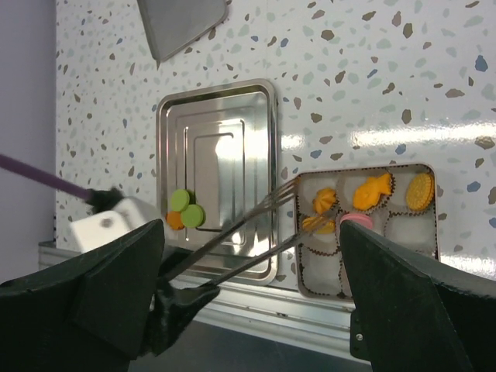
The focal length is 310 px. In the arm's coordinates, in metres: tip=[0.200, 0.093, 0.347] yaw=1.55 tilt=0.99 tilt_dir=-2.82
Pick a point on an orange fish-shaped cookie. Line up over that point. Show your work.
Orange fish-shaped cookie: pixel (367, 194)
Going straight down, the gripper lands at: (355, 209)
Error right in the image: about 0.019 m
Error up in the image: about 0.021 m
Image right, in the arm's axes = (cos(yaw), sin(yaw)) = (cos(1.55), sin(1.55)) = (0.021, 1.000)
Image up, in the arm's axes = (-sin(yaw), cos(yaw)) = (-1.000, 0.021)
Move = error right * image right + error up * image up = 0.019 * (0.021, 1.000) + 0.021 * (-1.000, 0.021) = (-0.021, 0.019) m
Target = tip + move = (0.200, 0.093) + (-0.021, 0.019) = (0.179, 0.112) m
Distance to move = sqrt((-0.021)^2 + 0.019^2) = 0.028 m
Already lined up (within 0.02 m)? 0.028 >= 0.02, so no
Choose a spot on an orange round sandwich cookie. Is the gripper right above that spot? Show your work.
Orange round sandwich cookie: pixel (421, 187)
Going straight down, the gripper lands at: (355, 209)
Error right in the image: about 0.082 m
Error up in the image: about 0.029 m
Image right, in the arm's axes = (cos(yaw), sin(yaw)) = (cos(1.55), sin(1.55)) = (0.021, 1.000)
Image up, in the arm's axes = (-sin(yaw), cos(yaw)) = (-1.000, 0.021)
Move = error right * image right + error up * image up = 0.082 * (0.021, 1.000) + 0.029 * (-1.000, 0.021) = (-0.027, 0.083) m
Target = tip + move = (0.200, 0.093) + (-0.027, 0.083) = (0.173, 0.176) m
Distance to move = sqrt((-0.027)^2 + 0.083^2) = 0.087 m
Lined up (within 0.02 m)? 0.087 >= 0.02, so no
